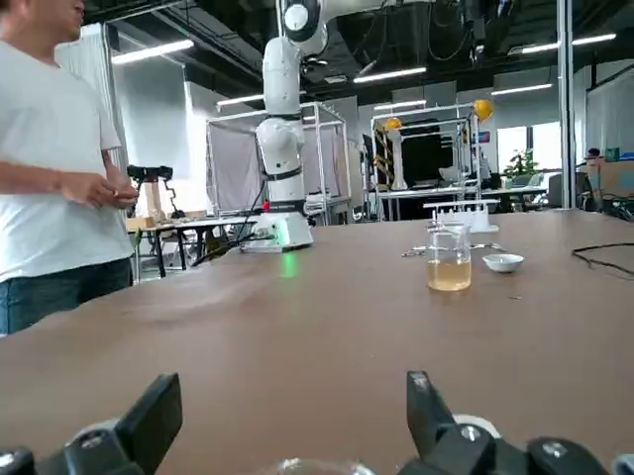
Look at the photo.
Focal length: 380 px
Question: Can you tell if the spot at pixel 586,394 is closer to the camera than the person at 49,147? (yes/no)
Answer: Yes.

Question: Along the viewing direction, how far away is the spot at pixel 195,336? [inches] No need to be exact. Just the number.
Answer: 20

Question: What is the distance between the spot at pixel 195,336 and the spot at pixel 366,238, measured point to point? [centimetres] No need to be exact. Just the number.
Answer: 87

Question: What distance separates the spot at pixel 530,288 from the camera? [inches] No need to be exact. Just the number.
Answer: 23

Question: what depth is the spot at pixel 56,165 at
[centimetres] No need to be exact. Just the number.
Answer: 95

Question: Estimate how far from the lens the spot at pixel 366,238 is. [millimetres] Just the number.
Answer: 1306

